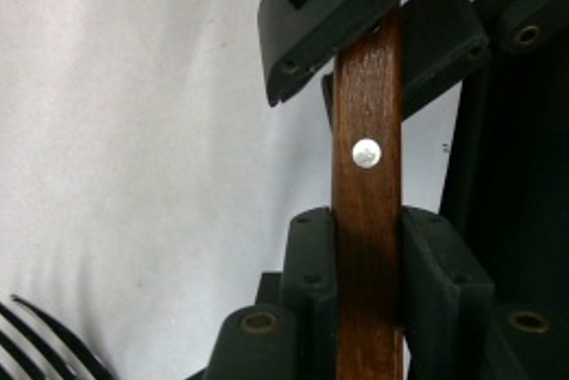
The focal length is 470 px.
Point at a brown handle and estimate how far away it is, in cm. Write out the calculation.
Location: (367, 73)
Edges: (337, 224), (398, 223)
Size in pixels = √((398 − 337)² + (224 − 223)²) = 61 px
Actual size ≈ 1.1 cm
Depth = focal length × actual size ÷ size in pixels = 470 × 1.1 ÷ 61 = 8.5 cm
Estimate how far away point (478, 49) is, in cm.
9.8
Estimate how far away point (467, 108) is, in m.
0.179
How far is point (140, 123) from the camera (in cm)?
13.8
